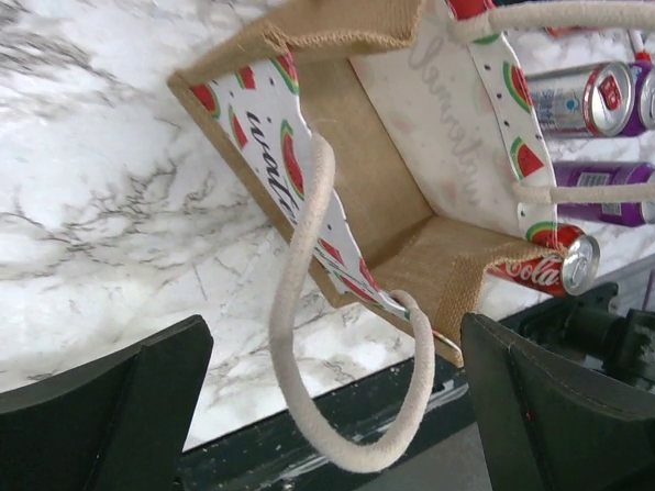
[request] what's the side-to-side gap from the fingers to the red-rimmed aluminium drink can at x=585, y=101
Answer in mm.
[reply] 173 millimetres to the right
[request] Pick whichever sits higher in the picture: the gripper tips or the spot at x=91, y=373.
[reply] the gripper tips
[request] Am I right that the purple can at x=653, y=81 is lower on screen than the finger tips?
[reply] no
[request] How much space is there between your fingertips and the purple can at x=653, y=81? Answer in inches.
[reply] 15.1 inches
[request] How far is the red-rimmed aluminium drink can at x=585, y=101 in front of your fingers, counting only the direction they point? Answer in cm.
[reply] 20.4 centimetres
